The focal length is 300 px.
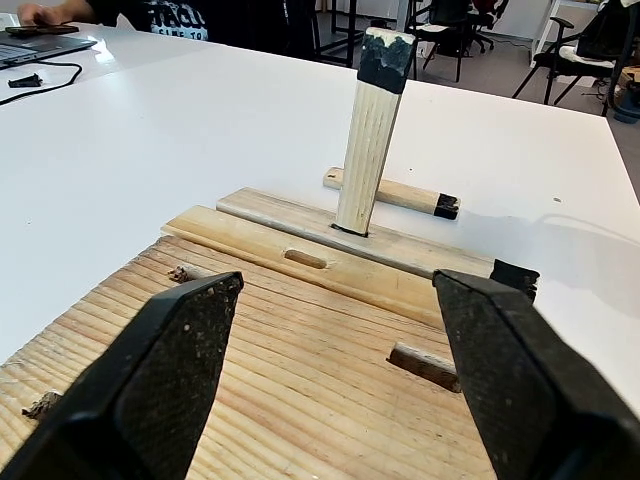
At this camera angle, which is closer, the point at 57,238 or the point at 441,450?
the point at 441,450

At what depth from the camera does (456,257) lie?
23.5cm

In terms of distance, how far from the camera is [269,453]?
5.16 inches

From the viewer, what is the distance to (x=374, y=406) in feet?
0.481

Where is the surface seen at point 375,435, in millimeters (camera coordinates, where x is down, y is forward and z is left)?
(80, 138, -21)

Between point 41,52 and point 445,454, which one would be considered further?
point 41,52

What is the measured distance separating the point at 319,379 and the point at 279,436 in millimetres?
31

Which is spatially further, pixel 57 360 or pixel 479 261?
pixel 479 261

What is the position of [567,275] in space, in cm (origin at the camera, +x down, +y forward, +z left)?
(1.3, 24.7, -19.5)

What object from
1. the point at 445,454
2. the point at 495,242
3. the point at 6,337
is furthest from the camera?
the point at 495,242

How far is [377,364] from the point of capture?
0.162m

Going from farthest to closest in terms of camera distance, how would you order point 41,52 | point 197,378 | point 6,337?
point 41,52
point 6,337
point 197,378

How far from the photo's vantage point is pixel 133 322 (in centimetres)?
6.3

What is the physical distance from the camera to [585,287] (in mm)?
239

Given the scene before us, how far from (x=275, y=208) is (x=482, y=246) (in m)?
0.185

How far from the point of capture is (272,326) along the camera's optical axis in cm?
17.5

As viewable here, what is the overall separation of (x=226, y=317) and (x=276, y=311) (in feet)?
0.314

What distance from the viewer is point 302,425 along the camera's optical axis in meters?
0.139

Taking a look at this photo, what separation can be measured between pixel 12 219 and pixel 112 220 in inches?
3.48

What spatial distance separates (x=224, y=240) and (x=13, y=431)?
14.6 cm

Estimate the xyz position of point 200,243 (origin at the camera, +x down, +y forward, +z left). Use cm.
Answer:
(-1.2, 22.6, 9.5)

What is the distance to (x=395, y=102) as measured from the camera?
0.611ft
